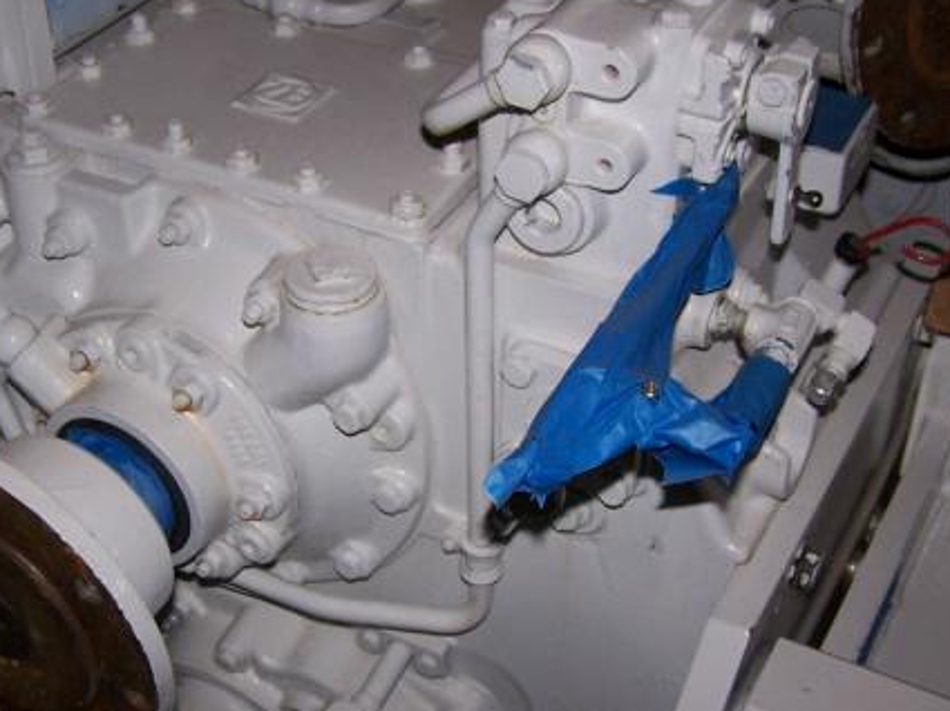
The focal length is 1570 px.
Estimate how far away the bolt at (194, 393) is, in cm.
104.8
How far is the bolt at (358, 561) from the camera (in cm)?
116.7
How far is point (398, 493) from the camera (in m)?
1.171
